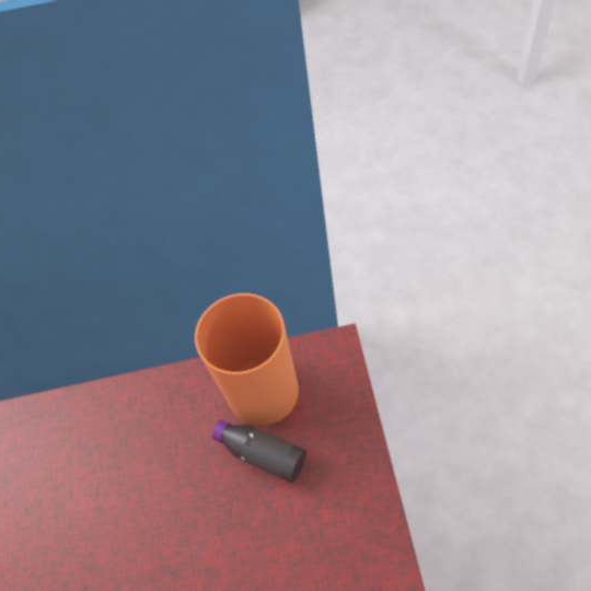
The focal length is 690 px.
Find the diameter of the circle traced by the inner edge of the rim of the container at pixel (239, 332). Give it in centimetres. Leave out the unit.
10.5

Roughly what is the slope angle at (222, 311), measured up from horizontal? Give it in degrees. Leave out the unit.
89

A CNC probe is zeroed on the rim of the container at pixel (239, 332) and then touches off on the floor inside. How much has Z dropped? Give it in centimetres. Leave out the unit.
18.7

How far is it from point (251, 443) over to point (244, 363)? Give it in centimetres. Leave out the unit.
14.2

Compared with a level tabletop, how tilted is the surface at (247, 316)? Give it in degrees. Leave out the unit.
89

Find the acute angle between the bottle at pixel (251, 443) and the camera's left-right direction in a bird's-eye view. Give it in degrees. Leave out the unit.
27

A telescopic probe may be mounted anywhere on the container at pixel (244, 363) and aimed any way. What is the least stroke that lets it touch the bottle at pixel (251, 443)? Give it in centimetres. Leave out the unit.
0.8

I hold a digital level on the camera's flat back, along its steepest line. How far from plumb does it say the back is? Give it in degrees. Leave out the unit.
60

